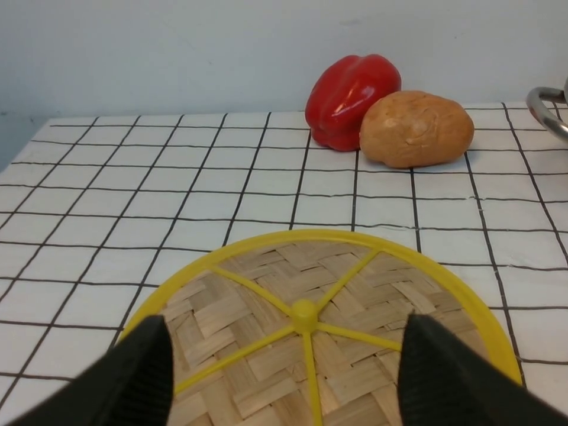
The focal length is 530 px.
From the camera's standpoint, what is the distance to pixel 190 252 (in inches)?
15.47

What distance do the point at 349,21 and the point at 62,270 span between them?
1.111ft

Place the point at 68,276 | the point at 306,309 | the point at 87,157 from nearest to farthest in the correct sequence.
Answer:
the point at 306,309 < the point at 68,276 < the point at 87,157

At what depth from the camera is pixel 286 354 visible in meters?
0.270

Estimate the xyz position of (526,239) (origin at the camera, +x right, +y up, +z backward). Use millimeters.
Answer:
(172, -19, -384)

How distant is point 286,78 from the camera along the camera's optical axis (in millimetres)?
550

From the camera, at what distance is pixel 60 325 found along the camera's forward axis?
13.40 inches

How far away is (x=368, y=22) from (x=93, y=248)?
1.060ft

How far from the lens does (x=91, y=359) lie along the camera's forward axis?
1.040 ft

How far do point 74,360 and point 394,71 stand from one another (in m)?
0.349

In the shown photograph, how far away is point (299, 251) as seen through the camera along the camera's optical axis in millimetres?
350

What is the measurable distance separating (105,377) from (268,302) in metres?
0.218

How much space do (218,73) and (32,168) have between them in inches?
8.03

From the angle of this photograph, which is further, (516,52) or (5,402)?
(516,52)

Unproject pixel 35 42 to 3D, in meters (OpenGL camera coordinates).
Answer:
(-0.249, 0.171, -0.537)

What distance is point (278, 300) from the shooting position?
301 millimetres

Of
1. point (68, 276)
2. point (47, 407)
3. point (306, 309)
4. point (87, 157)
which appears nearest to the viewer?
point (47, 407)

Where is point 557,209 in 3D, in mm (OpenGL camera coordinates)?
(207, 2, -410)

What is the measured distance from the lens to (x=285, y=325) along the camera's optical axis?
28.3cm

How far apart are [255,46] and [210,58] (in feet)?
0.158

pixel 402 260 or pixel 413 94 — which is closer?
pixel 402 260

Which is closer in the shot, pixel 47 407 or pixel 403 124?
pixel 47 407

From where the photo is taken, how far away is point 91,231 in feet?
1.382
